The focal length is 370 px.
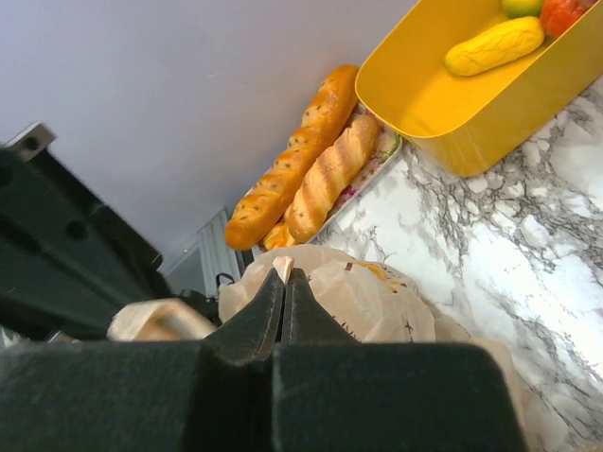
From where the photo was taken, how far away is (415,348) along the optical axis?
0.03 metres

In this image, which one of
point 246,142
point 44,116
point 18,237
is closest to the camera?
point 18,237

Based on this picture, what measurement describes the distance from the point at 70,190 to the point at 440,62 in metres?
0.54

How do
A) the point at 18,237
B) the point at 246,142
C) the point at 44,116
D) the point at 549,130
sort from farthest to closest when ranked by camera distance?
the point at 246,142, the point at 44,116, the point at 549,130, the point at 18,237

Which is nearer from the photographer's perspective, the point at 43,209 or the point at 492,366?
the point at 492,366

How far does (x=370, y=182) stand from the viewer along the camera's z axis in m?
0.57

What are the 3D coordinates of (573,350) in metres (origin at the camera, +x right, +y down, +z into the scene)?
(0.249, 0.114, 0.335)

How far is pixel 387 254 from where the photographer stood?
50.2cm

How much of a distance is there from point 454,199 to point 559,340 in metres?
0.20

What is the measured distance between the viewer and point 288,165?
24.45 inches

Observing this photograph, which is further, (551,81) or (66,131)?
(66,131)

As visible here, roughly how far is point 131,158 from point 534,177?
2.045 feet

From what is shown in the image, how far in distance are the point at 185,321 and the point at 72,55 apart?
541mm

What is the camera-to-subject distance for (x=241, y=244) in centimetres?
62.6

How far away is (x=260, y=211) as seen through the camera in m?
0.61

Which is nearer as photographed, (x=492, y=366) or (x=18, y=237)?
(x=492, y=366)

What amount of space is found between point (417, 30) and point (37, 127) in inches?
19.64

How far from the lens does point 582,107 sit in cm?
41.7

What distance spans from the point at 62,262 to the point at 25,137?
0.193 ft

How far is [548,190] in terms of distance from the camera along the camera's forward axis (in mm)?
405

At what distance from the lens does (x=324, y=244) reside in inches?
22.97

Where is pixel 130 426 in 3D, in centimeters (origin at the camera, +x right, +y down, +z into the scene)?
(-1.4, 1.6, 3.0)

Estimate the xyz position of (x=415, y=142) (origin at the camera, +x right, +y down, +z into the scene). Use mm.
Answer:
(130, -96, 426)
